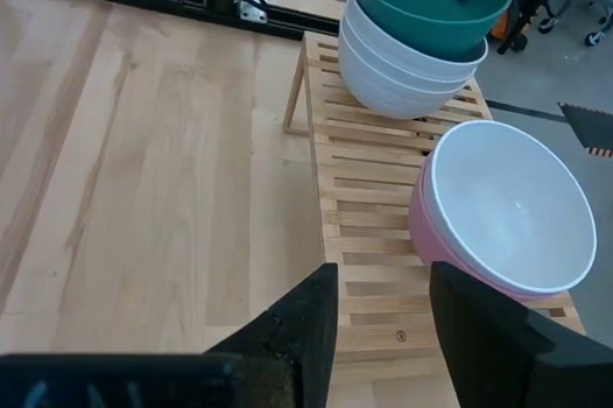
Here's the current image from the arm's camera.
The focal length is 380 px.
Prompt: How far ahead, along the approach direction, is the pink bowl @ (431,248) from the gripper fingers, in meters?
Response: ~0.161 meters

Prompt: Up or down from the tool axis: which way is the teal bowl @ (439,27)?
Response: Up

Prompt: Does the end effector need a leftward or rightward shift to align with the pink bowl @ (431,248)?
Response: Right

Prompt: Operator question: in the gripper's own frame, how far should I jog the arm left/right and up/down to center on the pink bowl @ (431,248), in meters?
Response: Right 0.053 meters; down 0.070 meters

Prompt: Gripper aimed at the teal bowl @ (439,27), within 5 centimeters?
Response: No

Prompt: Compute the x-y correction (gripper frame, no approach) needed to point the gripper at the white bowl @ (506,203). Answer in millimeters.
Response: Right 134 millimeters; down 57 millimeters

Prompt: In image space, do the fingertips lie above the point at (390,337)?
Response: Yes

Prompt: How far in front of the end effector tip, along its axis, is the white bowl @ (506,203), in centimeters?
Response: ~22.8 centimeters

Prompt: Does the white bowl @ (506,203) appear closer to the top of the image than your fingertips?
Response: Yes

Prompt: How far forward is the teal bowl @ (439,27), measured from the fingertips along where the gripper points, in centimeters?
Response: ~25.0 centimeters

